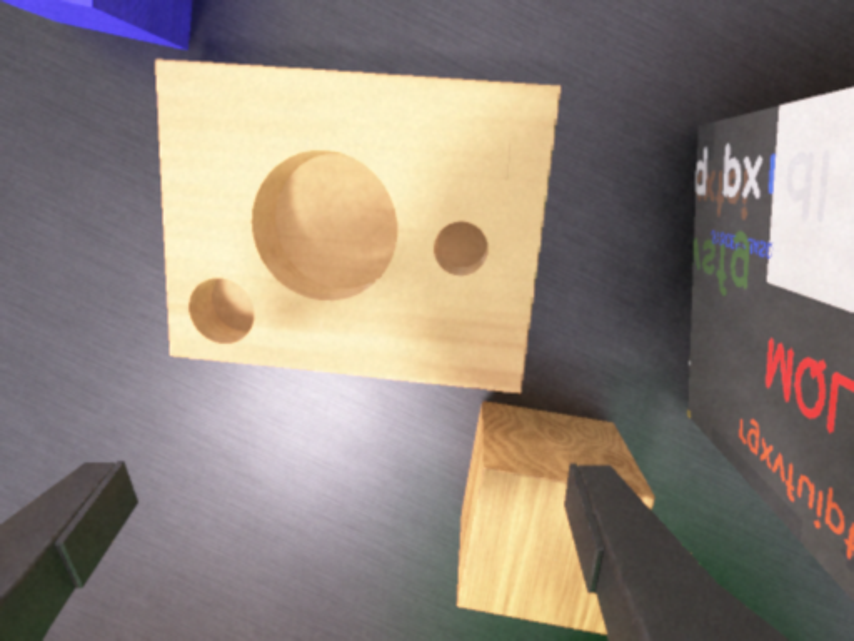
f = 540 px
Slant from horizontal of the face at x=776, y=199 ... 90°
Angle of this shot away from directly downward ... 16°
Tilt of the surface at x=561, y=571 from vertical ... 90°
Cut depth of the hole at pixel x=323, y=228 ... 2 centimeters
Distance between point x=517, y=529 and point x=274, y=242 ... 11 centimeters
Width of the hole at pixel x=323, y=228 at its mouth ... 4 centimeters
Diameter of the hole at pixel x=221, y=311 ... 2 centimeters
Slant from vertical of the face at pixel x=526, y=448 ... 0°
